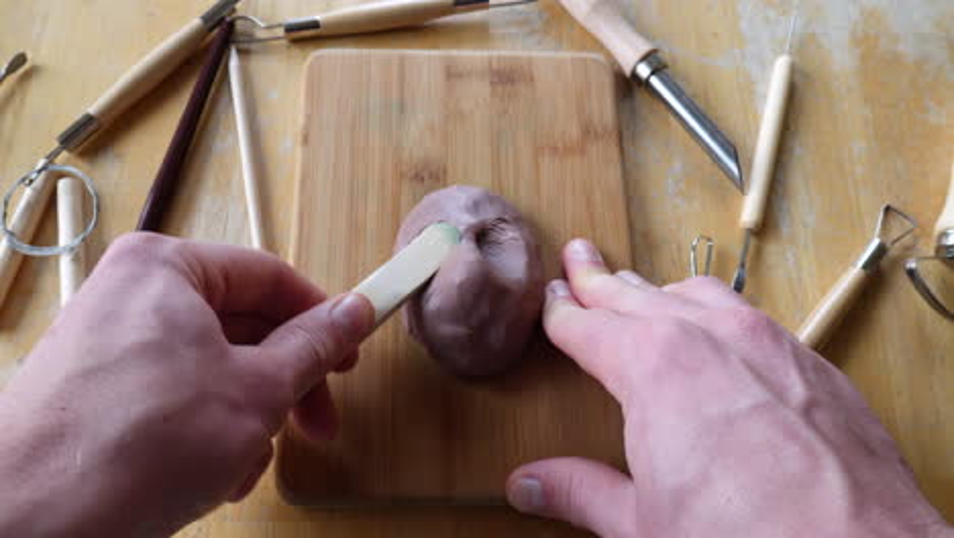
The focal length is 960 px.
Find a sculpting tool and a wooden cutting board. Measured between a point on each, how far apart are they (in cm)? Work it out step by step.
Sculpting tool: pixel (765, 155), depth ≈ 47.6 cm
Wooden cutting board: pixel (363, 214), depth ≈ 44.0 cm
Offset in the image plane ≈ 19.7 cm
Depth offset = 47.6 − 44.0 = 3.6 cm
Straight-line distance = √(offset in the image plane² + depth offset²) = √(19.7² + 3.6²) = 20.0 cm
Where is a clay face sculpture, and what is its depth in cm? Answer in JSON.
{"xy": [475, 284], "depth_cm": 39.2}
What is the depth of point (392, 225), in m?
0.439
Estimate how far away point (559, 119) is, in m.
0.468
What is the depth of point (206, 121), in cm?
48.0
